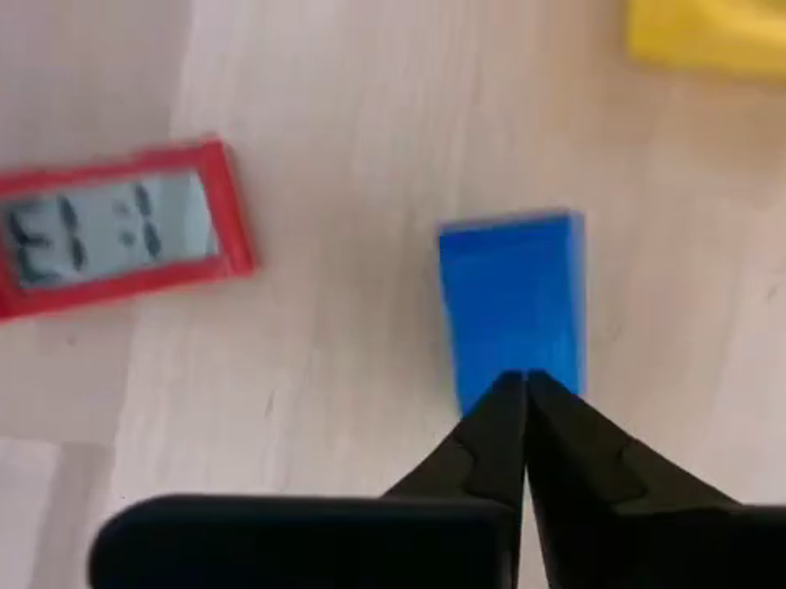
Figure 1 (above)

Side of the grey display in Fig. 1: left.
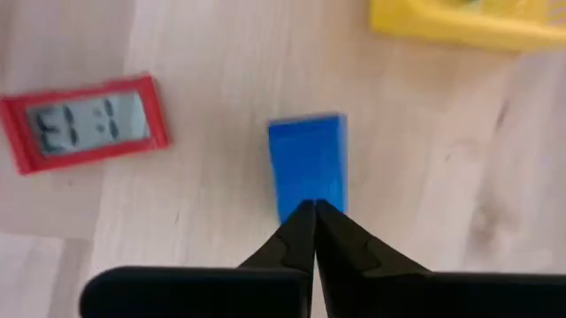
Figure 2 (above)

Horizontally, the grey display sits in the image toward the left.
